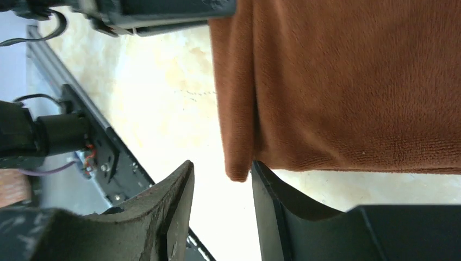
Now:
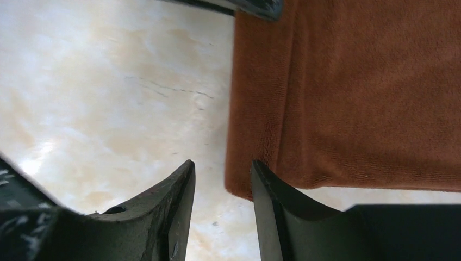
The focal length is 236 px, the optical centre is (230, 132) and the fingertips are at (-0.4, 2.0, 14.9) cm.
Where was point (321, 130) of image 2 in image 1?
[306, 105]
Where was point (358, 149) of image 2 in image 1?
[352, 122]
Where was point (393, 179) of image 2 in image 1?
[404, 154]
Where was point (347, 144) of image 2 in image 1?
[338, 117]
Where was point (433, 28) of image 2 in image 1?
out of view
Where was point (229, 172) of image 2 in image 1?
[226, 161]
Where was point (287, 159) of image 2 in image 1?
[270, 140]
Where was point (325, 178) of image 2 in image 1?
[317, 158]
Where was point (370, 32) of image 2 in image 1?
out of view
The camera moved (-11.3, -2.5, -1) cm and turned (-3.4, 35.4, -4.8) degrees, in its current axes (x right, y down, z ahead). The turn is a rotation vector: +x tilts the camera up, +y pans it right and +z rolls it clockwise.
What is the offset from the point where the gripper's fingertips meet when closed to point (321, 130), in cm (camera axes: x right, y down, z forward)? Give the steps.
Match in image 1: (306, 105)
Lens distortion: small
With the camera's turn undone = (306, 105) rotated by (3.4, -35.4, 4.8) degrees = (158, 91)
Parallax in x = 158 − 321 = -163 px
Pixels from centre = 158 − 230 = -72 px
Depth = (focal length × move right − pixels from centre × move ahead) ÷ parallax = (236 × (-11.3) − (-72) × (-1)) ÷ (-163) = (-2666.8 − 72) ÷ (-163) = -2738.8 ÷ (-163) = 16.8 cm
Right of the camera = (x − centre x) × depth ÷ focal length = (321 − 230) × 16.8 ÷ 236 = 6.5 cm
Down from the camera = (y − centre y) × depth ÷ focal length = (130 − 132) × 16.8 ÷ 236 = -0.1 cm
Offset = (right, down, depth) − fingertips = (6.5, -0.1, 16.8) − (-0.4, 2.0, 14.9) = (6.9, -2.1, 1.9) cm
Between the fingers? no
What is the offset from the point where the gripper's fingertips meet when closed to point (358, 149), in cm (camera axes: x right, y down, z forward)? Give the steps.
Match in image 1: (352, 122)
Lens distortion: small
With the camera's turn undone = (352, 122) rotated by (3.4, -35.4, 4.8) degrees = (198, 113)
Parallax in x = 198 − 358 = -160 px
Pixels from centre = 198 − 230 = -32 px
Depth = (focal length × move right − pixels from centre × move ahead) ÷ parallax = (236 × (-11.3) − (-32) × (-1)) ÷ (-160) = (-2666.8 − 32) ÷ (-160) = -2698.8 ÷ (-160) = 16.9 cm
Right of the camera = (x − centre x) × depth ÷ focal length = (358 − 230) × 16.9 ÷ 236 = 9.2 cm
Down from the camera = (y − centre y) × depth ÷ focal length = (149 − 132) × 16.9 ÷ 236 = 1.2 cm
Offset = (right, down, depth) − fingertips = (9.2, 1.2, 16.9) − (-0.4, 2.0, 14.9) = (9.6, -0.8, 2.0) cm
Between the fingers? no
